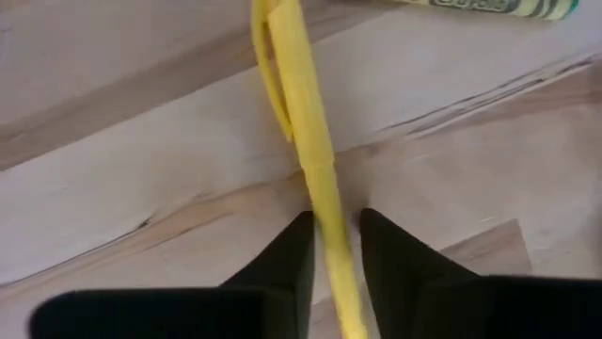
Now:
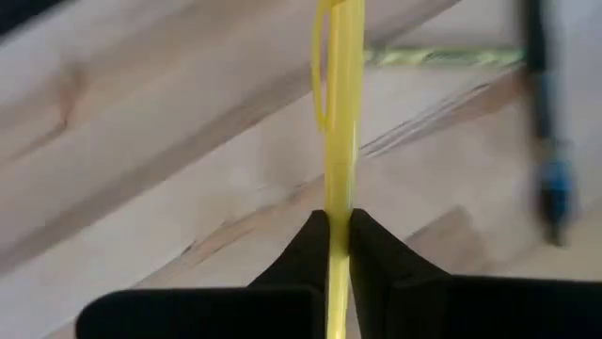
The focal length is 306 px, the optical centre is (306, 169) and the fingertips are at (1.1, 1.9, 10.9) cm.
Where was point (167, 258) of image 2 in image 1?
[114, 234]
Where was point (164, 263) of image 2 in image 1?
[106, 237]
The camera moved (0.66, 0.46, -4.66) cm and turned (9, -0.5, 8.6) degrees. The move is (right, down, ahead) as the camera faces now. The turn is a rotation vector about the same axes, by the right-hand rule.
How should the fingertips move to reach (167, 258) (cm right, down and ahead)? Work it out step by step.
Same point in image 1: (114, 234)
Lens distortion: small
Without the rotation = (114, 234) rotated by (-9, 0.5, -8.6) degrees = (123, 316)
Parallax in y = 316 - 258 = 58 px
Pixels from centre = 316 - 169 = 147 px
Depth = (focal length × move down - pixels from centre × move ahead) / parallax = (306 × 0.46 - 147 × (-4.66)) / 58 = (140.76 - (-685.02)) / 58 = 825.78 / 58 = 14.2 cm
Right of the camera = (x - centre x) × depth / focal length = (167 - 306) × 14.2 / 306 = -6.5 cm
Down from the camera = (y - centre y) × depth / focal length = (258 - 169) × 14.2 / 306 = 4.1 cm
From the fingertips = (right, down, depth) - fingertips = (-6.5, 4.1, 14.2) - (1.1, 1.9, 10.9) = (-7.6, 2.2, 3.3) cm
Between the fingers? no
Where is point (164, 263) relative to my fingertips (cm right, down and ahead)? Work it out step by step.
Same point in image 1: (106, 237)
Lens distortion: small
Without the rotation = (106, 237) rotated by (-9, 0.5, -8.6) degrees = (115, 320)
Parallax in y = 320 - 263 = 57 px
Pixels from centre = 320 - 169 = 151 px
Depth = (focal length × move down - pixels from centre × move ahead) / parallax = (306 × 0.46 - 151 × (-4.66)) / 57 = (140.76 - (-703.66)) / 57 = 844.42 / 57 = 14.8 cm
Right of the camera = (x - centre x) × depth / focal length = (164 - 306) × 14.8 / 306 = -6.9 cm
Down from the camera = (y - centre y) × depth / focal length = (263 - 169) × 14.8 / 306 = 4.5 cm
From the fingertips = (right, down, depth) - fingertips = (-6.9, 4.5, 14.8) - (1.1, 1.9, 10.9) = (-8.0, 2.6, 3.9) cm
Between the fingers? no
